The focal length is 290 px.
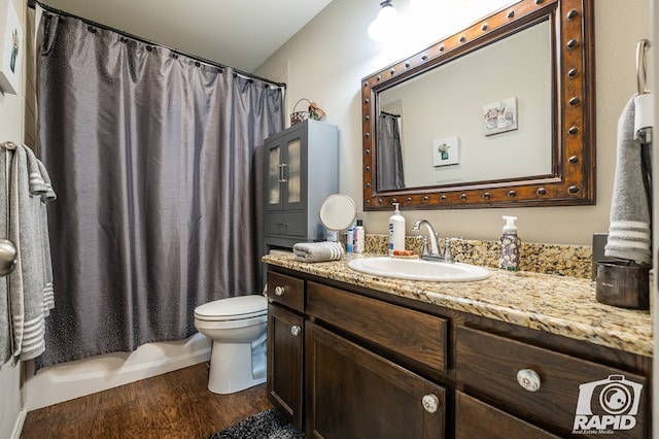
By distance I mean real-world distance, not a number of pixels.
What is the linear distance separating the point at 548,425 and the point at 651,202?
49cm

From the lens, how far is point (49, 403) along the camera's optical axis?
1.62m

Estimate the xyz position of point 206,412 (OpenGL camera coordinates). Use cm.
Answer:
(-64, -101, -154)

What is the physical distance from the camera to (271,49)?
8.04ft

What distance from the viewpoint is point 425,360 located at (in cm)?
74

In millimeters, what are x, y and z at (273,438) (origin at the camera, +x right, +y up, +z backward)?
(-253, -986, -1328)

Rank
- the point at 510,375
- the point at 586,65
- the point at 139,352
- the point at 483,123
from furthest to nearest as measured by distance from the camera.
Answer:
the point at 139,352 → the point at 483,123 → the point at 586,65 → the point at 510,375

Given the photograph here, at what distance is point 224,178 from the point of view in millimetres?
2121

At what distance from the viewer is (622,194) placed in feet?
2.02

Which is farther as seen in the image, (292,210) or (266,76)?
(266,76)

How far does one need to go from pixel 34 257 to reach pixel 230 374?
1.12 m

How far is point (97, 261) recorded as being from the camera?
1689 millimetres

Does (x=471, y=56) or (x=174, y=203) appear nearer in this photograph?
(x=471, y=56)

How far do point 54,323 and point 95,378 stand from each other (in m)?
0.42

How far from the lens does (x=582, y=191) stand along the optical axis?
35.7 inches

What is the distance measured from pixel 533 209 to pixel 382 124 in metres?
0.84

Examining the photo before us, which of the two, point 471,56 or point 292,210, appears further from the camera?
point 292,210

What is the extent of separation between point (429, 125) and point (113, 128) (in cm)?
179

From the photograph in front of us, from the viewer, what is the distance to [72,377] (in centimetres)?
168

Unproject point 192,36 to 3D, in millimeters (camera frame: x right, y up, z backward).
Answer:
(-1031, 1370, -2211)

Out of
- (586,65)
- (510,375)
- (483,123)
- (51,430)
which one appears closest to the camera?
(510,375)

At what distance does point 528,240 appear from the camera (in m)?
1.04

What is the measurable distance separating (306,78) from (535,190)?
5.65 feet
